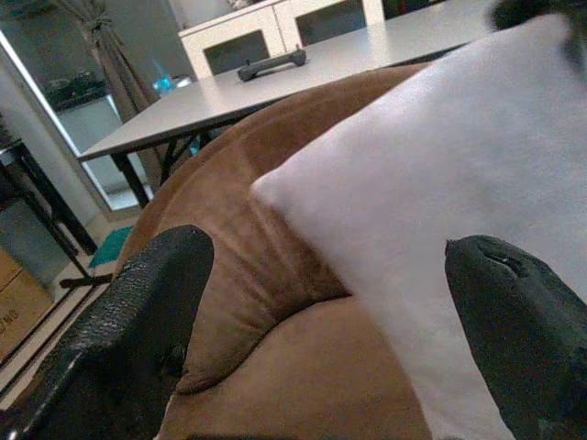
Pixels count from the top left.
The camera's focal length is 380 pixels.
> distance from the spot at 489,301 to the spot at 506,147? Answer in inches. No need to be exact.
7 inches
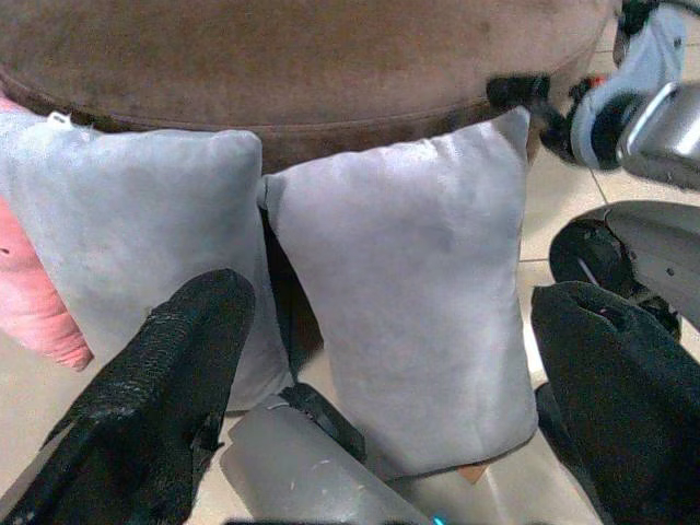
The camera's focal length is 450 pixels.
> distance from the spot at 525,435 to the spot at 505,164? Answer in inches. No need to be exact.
14 inches
